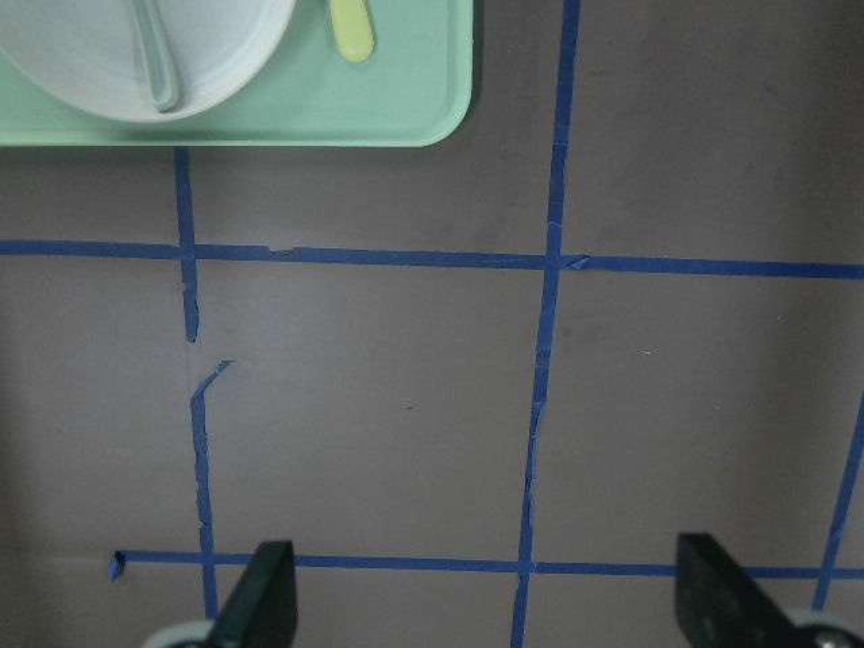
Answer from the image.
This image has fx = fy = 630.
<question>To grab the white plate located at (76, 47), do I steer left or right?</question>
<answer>Left</answer>
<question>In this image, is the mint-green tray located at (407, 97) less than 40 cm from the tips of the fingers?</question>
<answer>Yes</answer>
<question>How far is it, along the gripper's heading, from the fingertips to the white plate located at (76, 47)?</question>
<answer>About 24.2 cm</answer>
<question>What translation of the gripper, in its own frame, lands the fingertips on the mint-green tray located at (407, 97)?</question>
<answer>3.2 cm to the left, then 17.5 cm up, then 24.9 cm forward</answer>
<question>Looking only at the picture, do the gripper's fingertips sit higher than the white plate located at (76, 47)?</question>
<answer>No</answer>
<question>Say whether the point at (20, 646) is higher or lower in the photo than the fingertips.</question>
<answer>Lower</answer>
